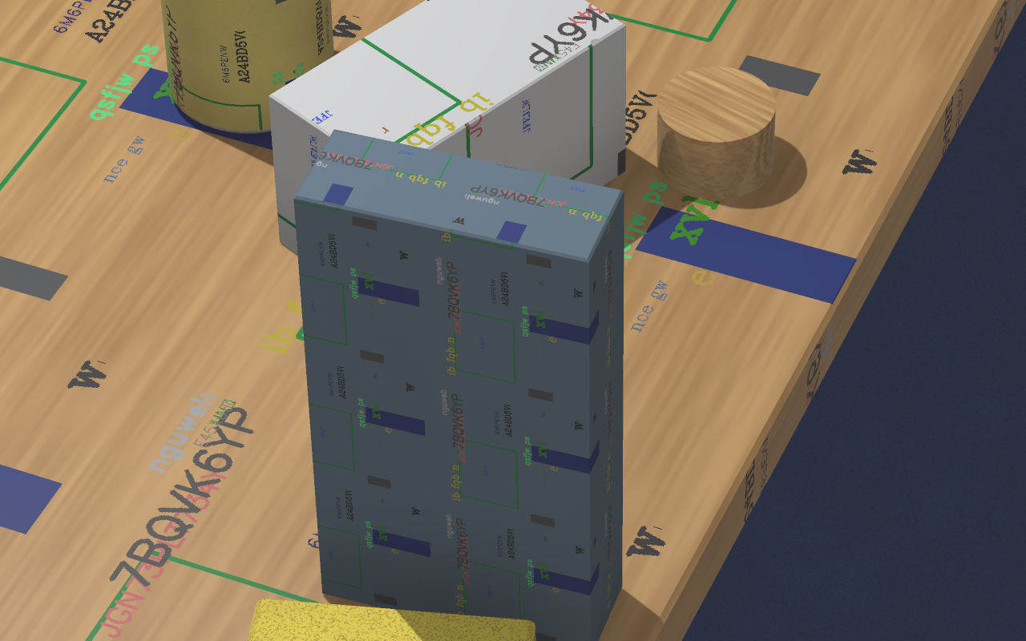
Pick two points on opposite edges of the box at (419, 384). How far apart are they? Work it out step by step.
Actual span ≈ 10.4 cm
Endpoints: (307, 384), (623, 385)
Span in the image = √((623 − 307)² + (385 − 384)²) = 316 px
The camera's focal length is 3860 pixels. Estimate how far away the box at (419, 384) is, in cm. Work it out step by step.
Depth = focal length × actual span / span in the image = 3860 × 10.4 / 316 = 127.0 cm
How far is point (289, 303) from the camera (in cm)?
144.7
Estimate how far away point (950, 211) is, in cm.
251.3
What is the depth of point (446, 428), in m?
1.260
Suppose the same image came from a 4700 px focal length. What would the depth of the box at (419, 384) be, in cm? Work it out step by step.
Depth = focal length × actual span / span in the image = 4700 × 10.4 / 316 = 154.7 cm
